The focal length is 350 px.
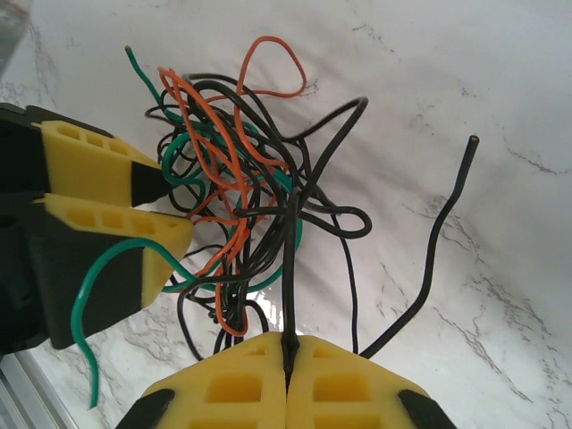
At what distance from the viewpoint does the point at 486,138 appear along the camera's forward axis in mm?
143

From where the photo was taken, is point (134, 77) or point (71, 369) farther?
point (71, 369)

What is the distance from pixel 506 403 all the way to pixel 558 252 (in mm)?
63

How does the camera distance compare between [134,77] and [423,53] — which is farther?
[134,77]

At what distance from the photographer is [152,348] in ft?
0.72

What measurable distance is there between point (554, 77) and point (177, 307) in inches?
8.22

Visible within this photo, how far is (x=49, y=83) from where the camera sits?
0.27 metres

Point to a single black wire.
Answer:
(289, 268)

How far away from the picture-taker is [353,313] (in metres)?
0.17

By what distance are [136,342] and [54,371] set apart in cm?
9.0

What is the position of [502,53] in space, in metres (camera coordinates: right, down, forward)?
(0.087, -0.066, 0.141)

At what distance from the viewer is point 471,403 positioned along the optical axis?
0.14 meters

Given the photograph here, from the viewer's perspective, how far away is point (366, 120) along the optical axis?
164 millimetres

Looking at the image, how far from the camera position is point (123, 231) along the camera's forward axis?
0.13 metres

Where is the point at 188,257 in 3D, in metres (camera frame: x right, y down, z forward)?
(-0.058, 0.024, 0.207)

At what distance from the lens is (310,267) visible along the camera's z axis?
0.17 m

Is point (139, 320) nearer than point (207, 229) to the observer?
No

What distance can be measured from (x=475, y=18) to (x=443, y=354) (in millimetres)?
141
